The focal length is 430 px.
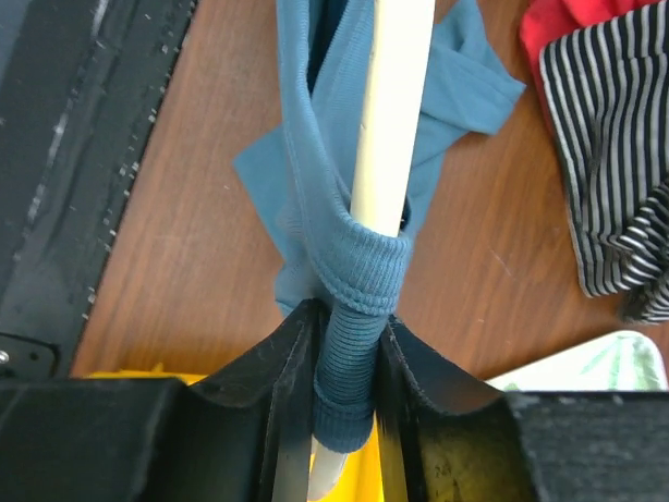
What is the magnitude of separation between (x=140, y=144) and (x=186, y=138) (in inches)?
1.47

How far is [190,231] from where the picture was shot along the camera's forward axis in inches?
14.43

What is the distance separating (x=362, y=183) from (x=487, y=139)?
1.120ft

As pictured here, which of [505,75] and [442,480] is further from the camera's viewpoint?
[505,75]

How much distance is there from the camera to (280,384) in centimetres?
7.7

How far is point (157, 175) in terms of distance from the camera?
1.183 ft

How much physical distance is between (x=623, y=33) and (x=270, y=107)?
0.281 meters

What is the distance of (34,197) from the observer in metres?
0.343

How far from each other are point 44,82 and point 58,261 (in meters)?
0.141

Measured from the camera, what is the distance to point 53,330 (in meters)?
0.352

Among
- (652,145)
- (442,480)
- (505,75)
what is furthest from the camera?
(505,75)

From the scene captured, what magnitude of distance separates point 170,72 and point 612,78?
36.3 centimetres

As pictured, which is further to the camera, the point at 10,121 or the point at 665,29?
the point at 10,121

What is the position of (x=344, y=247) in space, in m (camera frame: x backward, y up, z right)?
(-0.103, 0.001, 0.003)

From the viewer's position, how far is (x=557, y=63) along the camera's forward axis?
0.354 metres

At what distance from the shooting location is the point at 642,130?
332 mm

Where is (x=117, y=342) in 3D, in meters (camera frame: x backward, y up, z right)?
(-0.362, -0.077, -0.183)

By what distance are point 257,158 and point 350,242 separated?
0.282m

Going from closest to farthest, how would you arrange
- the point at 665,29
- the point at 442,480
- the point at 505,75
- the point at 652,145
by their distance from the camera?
the point at 442,480 < the point at 665,29 < the point at 652,145 < the point at 505,75

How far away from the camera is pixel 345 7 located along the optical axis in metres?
0.246

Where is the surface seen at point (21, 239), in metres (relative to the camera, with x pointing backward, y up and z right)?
(-0.343, 0.009, -0.248)

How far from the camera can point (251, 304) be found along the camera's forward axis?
0.377m
